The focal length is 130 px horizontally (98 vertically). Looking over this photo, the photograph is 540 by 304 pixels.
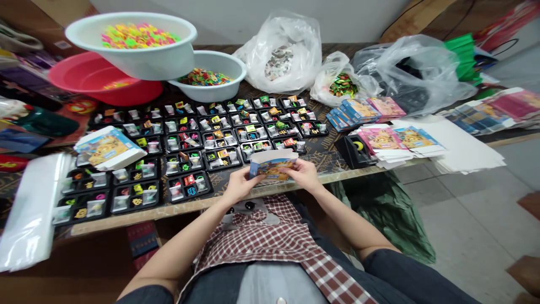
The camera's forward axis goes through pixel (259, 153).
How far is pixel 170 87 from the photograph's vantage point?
594 millimetres

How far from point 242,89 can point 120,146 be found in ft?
1.91

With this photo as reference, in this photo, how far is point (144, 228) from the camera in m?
0.78

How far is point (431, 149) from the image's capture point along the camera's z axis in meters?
0.48

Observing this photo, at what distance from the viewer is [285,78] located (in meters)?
0.58

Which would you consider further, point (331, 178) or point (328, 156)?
point (328, 156)

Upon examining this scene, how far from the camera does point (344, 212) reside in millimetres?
293

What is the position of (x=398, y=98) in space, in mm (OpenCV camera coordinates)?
(598, -315, 567)

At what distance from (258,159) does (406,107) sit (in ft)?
2.52

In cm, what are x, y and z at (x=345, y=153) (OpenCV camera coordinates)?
(31.7, 0.2, 49.3)

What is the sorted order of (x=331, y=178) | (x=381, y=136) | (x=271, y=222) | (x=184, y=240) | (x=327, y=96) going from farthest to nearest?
(x=327, y=96)
(x=381, y=136)
(x=331, y=178)
(x=271, y=222)
(x=184, y=240)

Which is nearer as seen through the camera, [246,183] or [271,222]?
[246,183]

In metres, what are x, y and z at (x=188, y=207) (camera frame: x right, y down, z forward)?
(-0.197, 0.197, 0.359)

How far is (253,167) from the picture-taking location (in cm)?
29.3

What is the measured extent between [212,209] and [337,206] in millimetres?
275

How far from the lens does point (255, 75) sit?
527 mm

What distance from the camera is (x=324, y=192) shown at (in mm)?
301

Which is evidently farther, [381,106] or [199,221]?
[381,106]

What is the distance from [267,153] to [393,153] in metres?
0.47

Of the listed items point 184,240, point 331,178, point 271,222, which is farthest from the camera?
point 331,178

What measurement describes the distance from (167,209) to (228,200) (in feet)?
0.67

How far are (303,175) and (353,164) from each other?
0.29 metres

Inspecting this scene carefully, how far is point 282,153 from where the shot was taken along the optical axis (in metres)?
0.28
